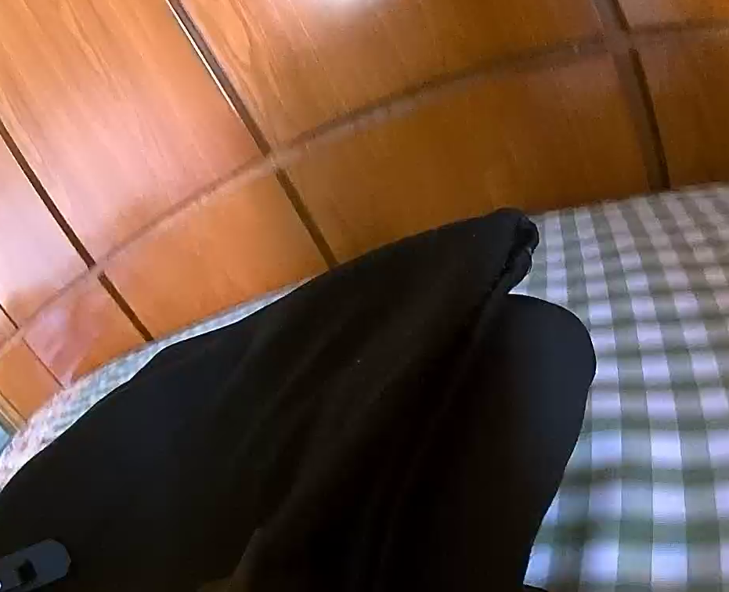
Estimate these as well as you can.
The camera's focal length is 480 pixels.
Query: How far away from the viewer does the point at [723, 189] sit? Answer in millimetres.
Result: The camera is 360 millimetres from the point at [723, 189].
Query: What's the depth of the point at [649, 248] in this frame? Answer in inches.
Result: Looks like 12.8 inches.
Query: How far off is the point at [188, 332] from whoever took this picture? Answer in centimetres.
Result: Looks like 68.1 centimetres.
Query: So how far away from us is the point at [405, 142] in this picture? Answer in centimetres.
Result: 49.6 centimetres, roughly.
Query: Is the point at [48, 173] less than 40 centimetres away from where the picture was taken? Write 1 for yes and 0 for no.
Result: 0
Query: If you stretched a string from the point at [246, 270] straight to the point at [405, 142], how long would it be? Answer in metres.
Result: Somewhere around 0.279 metres.
